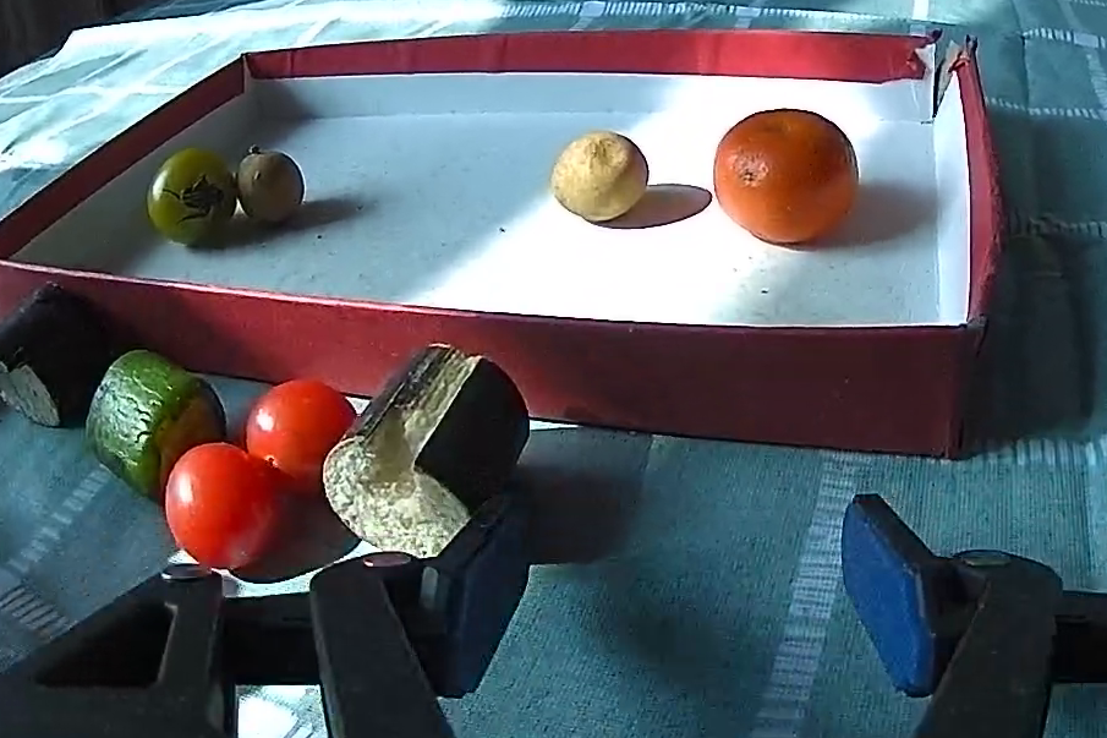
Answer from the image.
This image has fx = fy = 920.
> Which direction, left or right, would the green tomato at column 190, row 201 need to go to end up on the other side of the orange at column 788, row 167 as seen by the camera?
Right
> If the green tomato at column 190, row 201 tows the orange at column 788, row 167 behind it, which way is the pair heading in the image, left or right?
Left
